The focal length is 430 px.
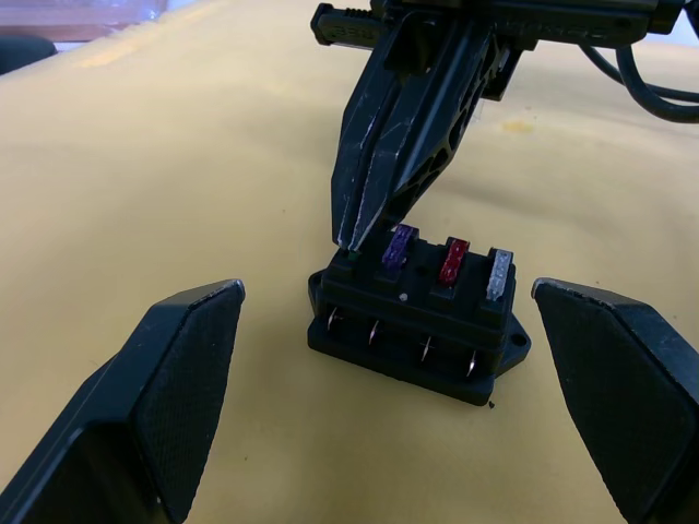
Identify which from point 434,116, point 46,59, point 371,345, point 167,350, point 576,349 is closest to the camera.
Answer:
point 167,350

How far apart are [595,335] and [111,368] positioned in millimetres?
82

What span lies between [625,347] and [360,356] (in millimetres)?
87

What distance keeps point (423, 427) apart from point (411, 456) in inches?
0.41

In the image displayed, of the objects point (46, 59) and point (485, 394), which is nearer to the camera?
point (485, 394)

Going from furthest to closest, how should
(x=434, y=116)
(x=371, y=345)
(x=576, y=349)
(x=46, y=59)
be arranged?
(x=46, y=59) > (x=371, y=345) > (x=434, y=116) > (x=576, y=349)

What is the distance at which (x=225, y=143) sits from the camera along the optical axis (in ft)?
0.827

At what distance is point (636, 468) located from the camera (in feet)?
0.221

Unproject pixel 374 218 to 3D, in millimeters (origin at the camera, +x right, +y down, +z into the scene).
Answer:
(6, -12, 123)

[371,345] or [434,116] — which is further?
[371,345]

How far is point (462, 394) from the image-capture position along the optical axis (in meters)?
0.138

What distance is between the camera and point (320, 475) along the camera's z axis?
0.398ft

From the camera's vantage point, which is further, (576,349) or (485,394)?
(485,394)

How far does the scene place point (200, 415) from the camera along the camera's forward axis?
0.249 ft

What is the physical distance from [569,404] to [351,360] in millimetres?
75

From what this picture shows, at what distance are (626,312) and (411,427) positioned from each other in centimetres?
8.0

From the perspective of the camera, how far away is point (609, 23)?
11.2 cm

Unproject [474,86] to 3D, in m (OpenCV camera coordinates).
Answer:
(0.036, -0.051, 0.125)

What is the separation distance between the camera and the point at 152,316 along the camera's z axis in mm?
72

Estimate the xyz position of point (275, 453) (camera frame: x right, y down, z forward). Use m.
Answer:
(-0.022, 0.057, 0.126)

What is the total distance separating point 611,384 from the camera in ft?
0.243

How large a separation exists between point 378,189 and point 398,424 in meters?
0.073

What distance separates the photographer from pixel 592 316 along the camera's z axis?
7.9cm
